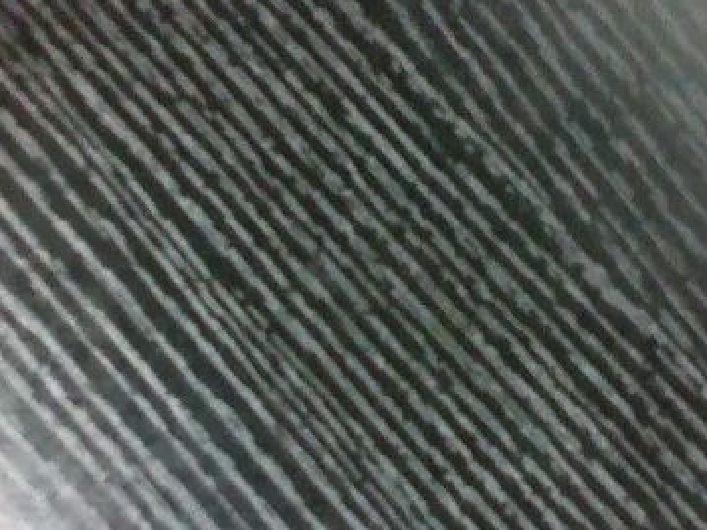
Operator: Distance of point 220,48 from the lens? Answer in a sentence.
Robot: I'd estimate 18.7 centimetres.
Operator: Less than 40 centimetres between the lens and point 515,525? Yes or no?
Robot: yes
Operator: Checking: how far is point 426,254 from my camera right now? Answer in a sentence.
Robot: The camera is 18.2 centimetres from point 426,254.
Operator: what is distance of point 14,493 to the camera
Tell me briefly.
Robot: Approximately 18.6 centimetres.
